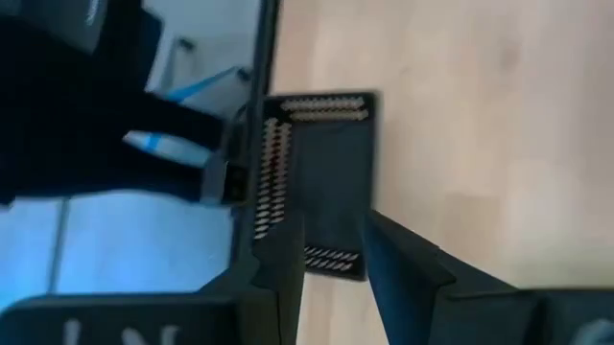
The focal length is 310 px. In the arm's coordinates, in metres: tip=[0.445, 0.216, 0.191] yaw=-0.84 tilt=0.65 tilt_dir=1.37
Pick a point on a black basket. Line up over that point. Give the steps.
Black basket: at (321, 182)
Spot straight below the gripper: (404, 218)
Gap right in the picture ≈ -0.081 m
Gap up in the picture ≈ 0.036 m
Picture right, in the arm's axes = (cos(yaw), sin(yaw)) = (cos(-0.84), sin(-0.84)) = (0.667, -0.745)
Picture up, in the arm's axes = (-sin(yaw), cos(yaw)) = (0.745, 0.667)
Move = gap right * picture right + gap up * picture up = -0.081 * (0.667, -0.745) + 0.036 * (0.745, 0.667) = (-0.027, 0.084) m
Goal = tip + move = (0.445, 0.216) + (-0.027, 0.084) = (0.418, 0.300) m
Length of the move = sqrt((-0.027)^2 + 0.084^2) = 0.088 m
Lined up before the move (within 0.02 m)? 0.088 >= 0.02, so no
